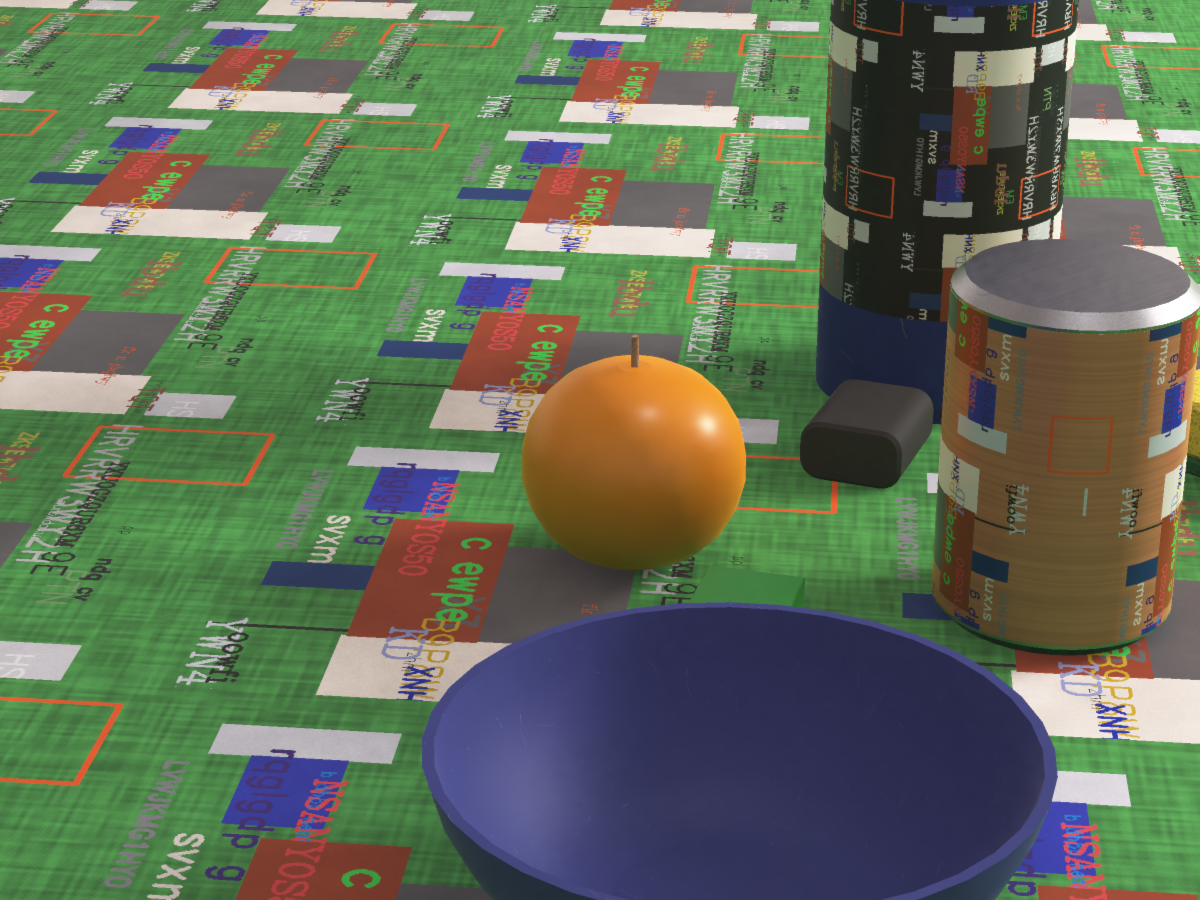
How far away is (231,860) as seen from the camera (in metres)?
0.671

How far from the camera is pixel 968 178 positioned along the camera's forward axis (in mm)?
908

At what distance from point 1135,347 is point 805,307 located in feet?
1.083

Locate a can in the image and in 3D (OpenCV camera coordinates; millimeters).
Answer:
(1064, 444), at (135, -2, 748)

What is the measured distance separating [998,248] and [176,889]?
315mm

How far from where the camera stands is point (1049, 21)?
2.942 feet

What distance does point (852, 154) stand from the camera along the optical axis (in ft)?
3.034

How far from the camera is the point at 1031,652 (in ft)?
2.560

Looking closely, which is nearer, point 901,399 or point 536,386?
point 901,399

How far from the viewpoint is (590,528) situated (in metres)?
0.802

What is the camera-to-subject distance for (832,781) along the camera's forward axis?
0.683 meters

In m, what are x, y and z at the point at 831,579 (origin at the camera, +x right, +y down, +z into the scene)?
(0.074, 0.041, 0.826)

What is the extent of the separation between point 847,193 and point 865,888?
0.346m

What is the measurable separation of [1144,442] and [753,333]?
29.9 centimetres

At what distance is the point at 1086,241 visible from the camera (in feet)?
2.605

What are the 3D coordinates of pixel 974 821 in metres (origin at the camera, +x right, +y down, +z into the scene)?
(0.094, 0.093, 0.647)

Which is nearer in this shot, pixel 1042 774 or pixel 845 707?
pixel 1042 774

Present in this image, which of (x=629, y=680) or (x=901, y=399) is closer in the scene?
(x=629, y=680)
